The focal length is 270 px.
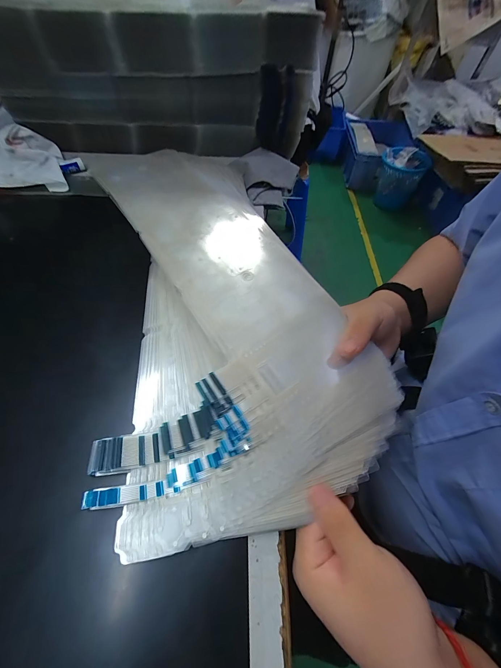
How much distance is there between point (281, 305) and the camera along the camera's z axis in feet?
0.88

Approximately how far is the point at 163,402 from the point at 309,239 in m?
1.77

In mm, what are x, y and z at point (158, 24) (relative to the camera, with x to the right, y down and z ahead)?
(-110, -370, 325)

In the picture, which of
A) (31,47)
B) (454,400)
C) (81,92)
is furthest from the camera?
(81,92)

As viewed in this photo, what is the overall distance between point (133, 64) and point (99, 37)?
4.1cm

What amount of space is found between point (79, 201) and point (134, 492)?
0.40m

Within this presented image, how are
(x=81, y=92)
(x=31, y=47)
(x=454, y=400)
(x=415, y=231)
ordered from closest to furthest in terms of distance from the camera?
(x=454, y=400)
(x=31, y=47)
(x=81, y=92)
(x=415, y=231)

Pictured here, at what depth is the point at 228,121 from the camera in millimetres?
416

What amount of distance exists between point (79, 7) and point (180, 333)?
0.40 meters

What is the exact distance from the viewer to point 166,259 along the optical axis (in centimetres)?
29.4

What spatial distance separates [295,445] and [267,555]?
72mm

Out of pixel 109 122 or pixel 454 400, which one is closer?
pixel 454 400

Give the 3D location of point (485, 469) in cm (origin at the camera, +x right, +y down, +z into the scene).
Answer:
(18.3, 10.6, 21.2)

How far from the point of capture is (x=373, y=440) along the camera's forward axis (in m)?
0.22

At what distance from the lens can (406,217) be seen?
1.88 metres

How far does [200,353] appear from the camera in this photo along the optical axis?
23.8 cm

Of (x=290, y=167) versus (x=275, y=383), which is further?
(x=290, y=167)

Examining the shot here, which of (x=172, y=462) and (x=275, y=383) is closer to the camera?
(x=172, y=462)

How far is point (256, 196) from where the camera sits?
1.311 ft

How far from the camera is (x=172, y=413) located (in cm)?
21.5

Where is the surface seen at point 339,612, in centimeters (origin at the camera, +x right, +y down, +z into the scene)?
(5.3, 16.6, 16.3)

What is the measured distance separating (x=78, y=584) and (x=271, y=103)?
56.3 centimetres

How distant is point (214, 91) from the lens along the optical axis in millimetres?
386
